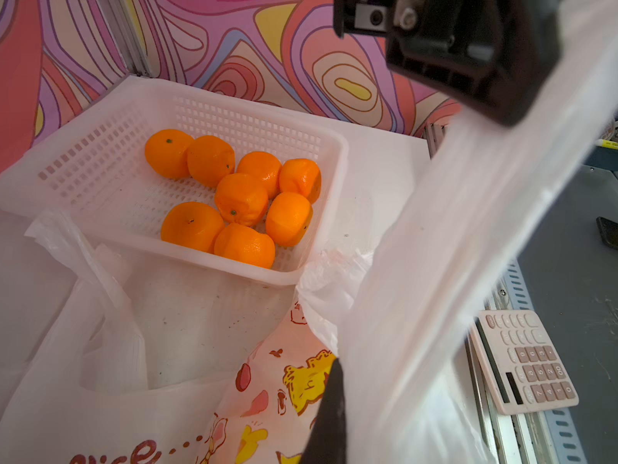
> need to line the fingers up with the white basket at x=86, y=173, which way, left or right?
left
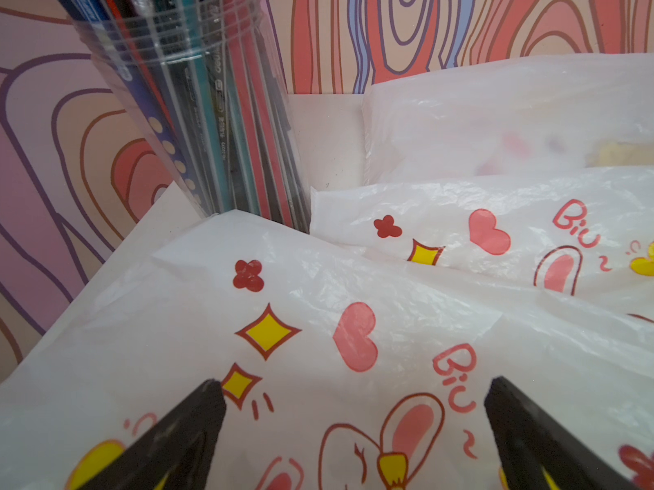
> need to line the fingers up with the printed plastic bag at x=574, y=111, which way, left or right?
right
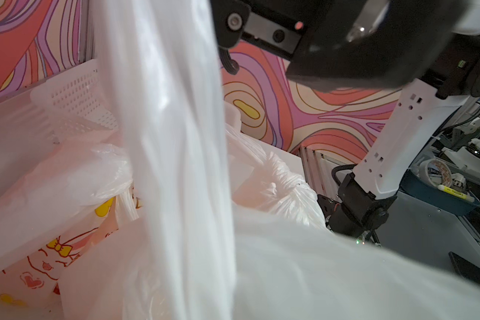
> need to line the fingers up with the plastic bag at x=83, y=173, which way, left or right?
left
